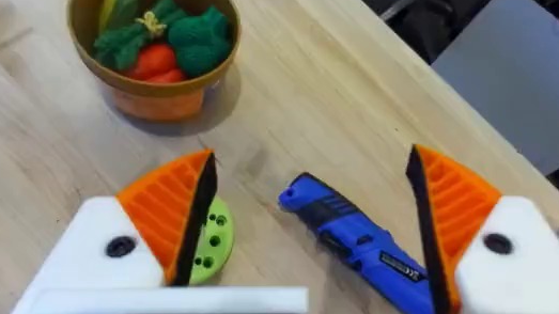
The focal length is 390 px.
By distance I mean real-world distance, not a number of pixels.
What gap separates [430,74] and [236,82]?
0.269m

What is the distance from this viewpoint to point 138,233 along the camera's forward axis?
4.92 inches

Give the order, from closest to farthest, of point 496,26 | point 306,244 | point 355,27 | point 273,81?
1. point 306,244
2. point 273,81
3. point 355,27
4. point 496,26

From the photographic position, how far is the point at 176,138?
1.339 ft

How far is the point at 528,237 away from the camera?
11.5 centimetres

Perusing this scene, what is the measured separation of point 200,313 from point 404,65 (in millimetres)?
493

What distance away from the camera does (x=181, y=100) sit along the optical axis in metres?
0.357

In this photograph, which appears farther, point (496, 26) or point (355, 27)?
point (496, 26)

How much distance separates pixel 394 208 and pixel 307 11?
284 mm

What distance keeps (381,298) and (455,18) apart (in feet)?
3.529

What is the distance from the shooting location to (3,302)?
1.066ft

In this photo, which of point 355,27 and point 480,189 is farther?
point 355,27

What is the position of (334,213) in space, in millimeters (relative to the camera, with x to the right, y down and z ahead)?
(52, 54, 374)

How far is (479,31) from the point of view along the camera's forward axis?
46.28 inches

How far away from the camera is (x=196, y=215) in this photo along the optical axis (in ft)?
0.487

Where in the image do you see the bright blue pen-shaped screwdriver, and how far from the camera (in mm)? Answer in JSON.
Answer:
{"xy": [359, 247], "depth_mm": 364}

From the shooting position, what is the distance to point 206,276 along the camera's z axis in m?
0.347

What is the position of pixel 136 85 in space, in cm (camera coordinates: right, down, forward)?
(-11.3, -5.7, 31.7)
